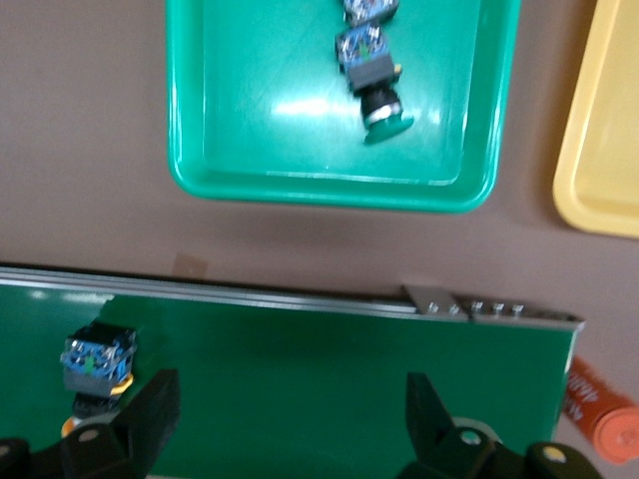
Q1. A person stands in front of the camera, facing it. Which of their hands, left or right, is nearer to the yellow tray at (599, 131)?
A1. left

Q2. Is it false that the yellow tray at (599, 131) sits right of the photo's centre?
A2. no

